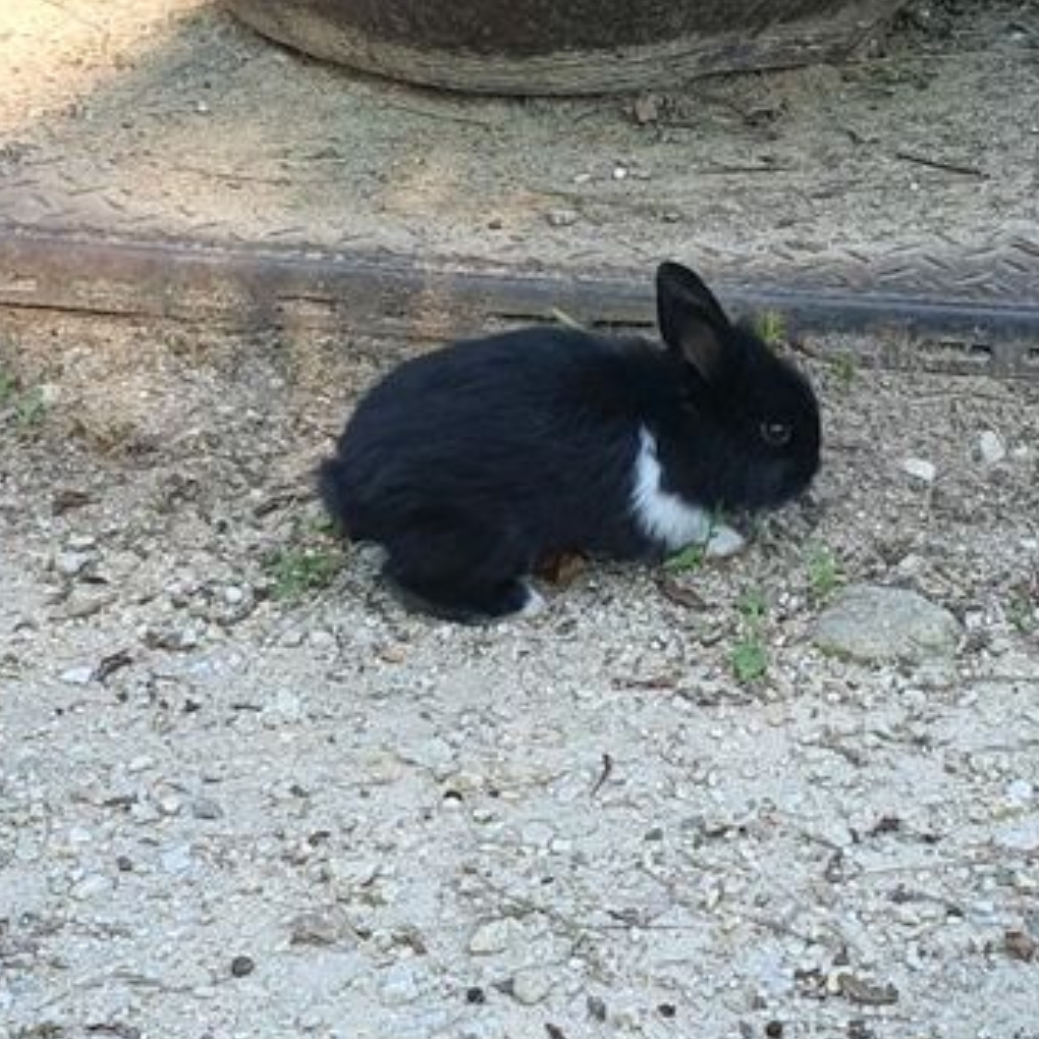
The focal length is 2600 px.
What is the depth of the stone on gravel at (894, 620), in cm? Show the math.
Edges: (814, 622), (959, 633)
Actual size ≈ 17.4 cm
Apparent size = √((959 - 814)² + (633 - 622)²) = 145 px
Depth = focal length × actual size / apparent size = 2600 × 17.4 / 145 = 312.0 cm
